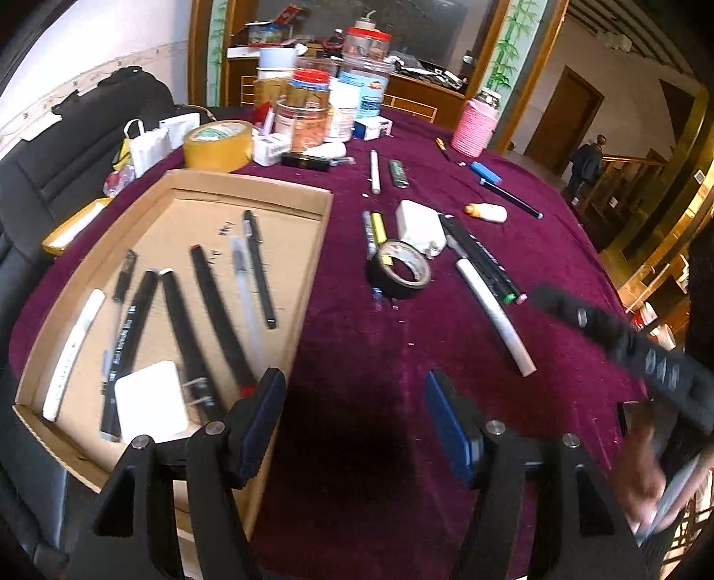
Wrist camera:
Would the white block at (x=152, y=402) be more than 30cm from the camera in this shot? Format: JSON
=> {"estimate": false}
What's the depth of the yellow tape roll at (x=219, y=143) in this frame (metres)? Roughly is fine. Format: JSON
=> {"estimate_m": 0.29}
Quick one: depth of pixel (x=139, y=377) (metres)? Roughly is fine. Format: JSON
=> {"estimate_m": 0.13}
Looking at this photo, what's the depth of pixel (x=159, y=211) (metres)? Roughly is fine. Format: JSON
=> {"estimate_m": 0.25}
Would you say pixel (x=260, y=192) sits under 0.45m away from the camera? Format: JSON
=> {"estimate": true}
